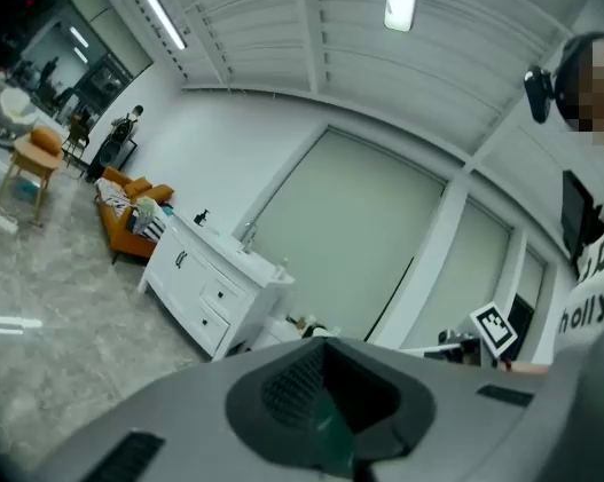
- 3D dist point (305, 171) to point (222, 175): 95cm
- depth at point (297, 316): 152cm
- depth difference (point (222, 175) farther than point (240, 250)): 42cm
- point (305, 171) z-depth: 189cm
- estimated depth of point (481, 290): 115cm
- point (414, 299) / point (259, 117) distance: 278cm
